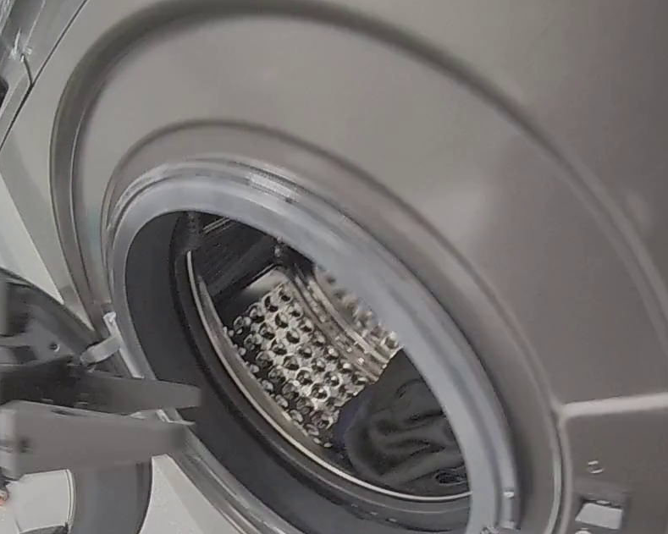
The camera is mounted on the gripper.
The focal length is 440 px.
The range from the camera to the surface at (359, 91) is 5.3 inches.
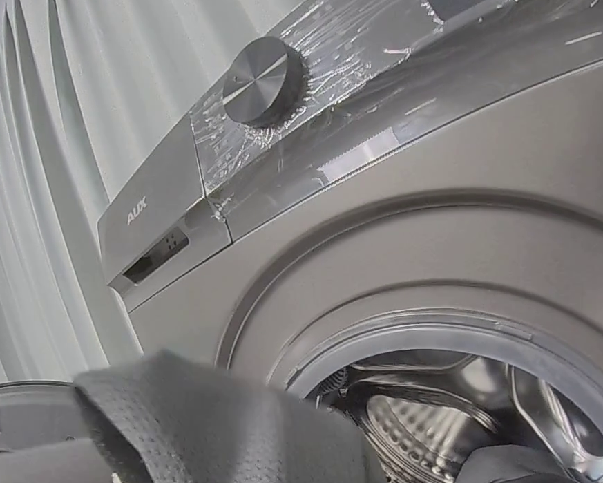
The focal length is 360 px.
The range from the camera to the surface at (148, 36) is 44.1 inches.
